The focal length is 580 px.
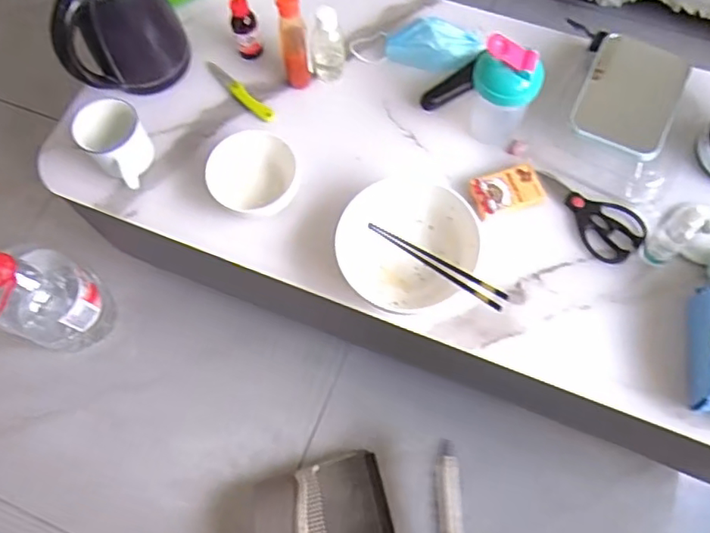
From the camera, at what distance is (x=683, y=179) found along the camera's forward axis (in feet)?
2.784

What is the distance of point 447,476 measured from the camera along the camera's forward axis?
928mm

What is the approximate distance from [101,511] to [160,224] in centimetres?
63.7

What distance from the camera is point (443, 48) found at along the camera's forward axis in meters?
0.933

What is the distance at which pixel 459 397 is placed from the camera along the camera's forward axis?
1118 millimetres

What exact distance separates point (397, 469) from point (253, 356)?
0.367 meters

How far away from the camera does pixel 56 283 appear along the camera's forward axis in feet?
3.912

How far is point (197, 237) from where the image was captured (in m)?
0.874

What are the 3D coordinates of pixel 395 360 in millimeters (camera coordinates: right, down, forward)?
(81, 188, 1158)

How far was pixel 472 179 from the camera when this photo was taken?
872 mm

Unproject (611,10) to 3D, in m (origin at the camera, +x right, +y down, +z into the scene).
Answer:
(0.618, -0.615, 1.385)

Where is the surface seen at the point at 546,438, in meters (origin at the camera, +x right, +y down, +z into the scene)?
(0.361, 0.324, 1.083)

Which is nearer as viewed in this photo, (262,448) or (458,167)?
(458,167)

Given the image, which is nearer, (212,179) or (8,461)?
(212,179)

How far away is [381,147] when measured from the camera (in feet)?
3.059

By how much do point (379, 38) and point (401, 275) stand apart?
0.445 m

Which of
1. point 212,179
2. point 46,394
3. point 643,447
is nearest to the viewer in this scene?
point 212,179

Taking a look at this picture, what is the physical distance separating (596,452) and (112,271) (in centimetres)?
103.2

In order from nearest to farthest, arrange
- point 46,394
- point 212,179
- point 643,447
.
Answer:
point 212,179
point 643,447
point 46,394

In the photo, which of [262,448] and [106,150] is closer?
[106,150]

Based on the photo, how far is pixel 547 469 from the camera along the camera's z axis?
1073mm

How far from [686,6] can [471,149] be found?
84.9 cm

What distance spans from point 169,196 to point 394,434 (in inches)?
24.22
